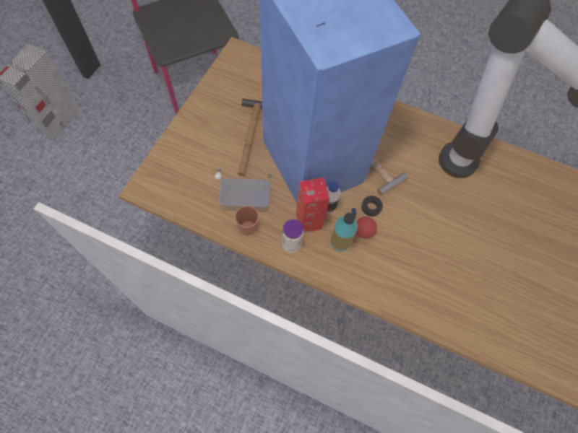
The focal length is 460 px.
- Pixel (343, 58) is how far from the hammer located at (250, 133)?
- About 2 feet.
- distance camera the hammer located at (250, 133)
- About 5 feet.
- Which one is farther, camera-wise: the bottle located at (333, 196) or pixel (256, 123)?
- Pixel (256, 123).
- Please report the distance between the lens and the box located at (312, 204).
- About 4 feet.
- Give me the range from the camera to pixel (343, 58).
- About 3 feet.
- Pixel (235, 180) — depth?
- About 5 feet.
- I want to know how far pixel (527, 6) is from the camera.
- About 3 feet.
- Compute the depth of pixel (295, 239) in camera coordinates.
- About 4 feet.
